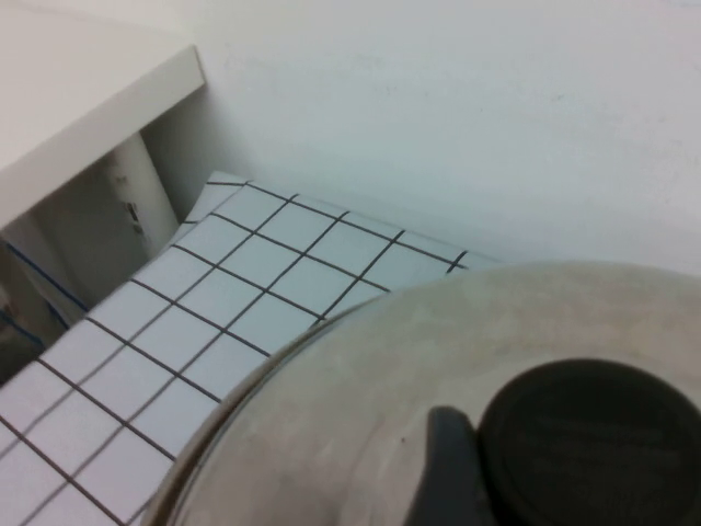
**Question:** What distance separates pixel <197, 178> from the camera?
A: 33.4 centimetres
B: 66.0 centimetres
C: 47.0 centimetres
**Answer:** B: 66.0 centimetres

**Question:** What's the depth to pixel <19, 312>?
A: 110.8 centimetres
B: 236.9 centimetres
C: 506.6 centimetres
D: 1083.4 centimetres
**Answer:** A: 110.8 centimetres

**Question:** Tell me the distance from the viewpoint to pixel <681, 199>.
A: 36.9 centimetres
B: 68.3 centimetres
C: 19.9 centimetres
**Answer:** A: 36.9 centimetres

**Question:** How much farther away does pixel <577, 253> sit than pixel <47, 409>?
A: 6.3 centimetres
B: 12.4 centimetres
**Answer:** A: 6.3 centimetres

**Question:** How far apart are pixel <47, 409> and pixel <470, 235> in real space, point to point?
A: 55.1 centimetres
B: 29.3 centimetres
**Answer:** B: 29.3 centimetres

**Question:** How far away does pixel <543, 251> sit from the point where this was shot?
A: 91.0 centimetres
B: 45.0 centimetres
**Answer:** B: 45.0 centimetres

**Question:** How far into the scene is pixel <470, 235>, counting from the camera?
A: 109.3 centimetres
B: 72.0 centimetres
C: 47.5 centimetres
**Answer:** C: 47.5 centimetres

